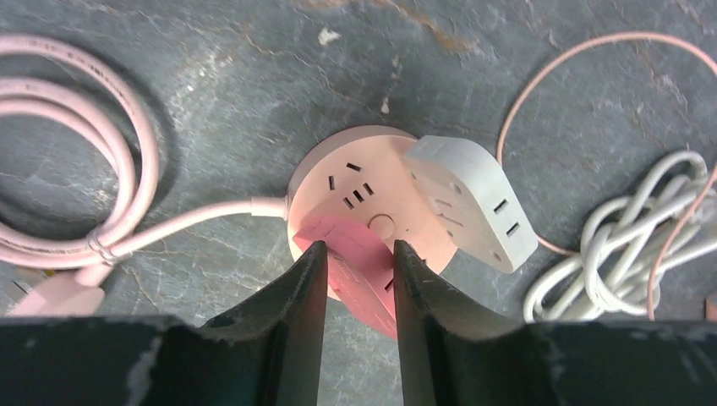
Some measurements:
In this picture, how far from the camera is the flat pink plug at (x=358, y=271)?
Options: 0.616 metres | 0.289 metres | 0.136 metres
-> 0.136 metres
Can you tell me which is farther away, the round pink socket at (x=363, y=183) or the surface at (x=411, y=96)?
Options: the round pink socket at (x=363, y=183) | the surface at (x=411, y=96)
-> the surface at (x=411, y=96)
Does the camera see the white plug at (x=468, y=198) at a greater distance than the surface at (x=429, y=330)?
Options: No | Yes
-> Yes
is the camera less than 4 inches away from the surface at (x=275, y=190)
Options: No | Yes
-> No
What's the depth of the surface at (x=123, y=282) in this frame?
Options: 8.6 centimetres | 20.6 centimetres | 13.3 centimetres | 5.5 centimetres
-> 20.6 centimetres
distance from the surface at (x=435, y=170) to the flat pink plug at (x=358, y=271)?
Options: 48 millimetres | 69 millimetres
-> 48 millimetres
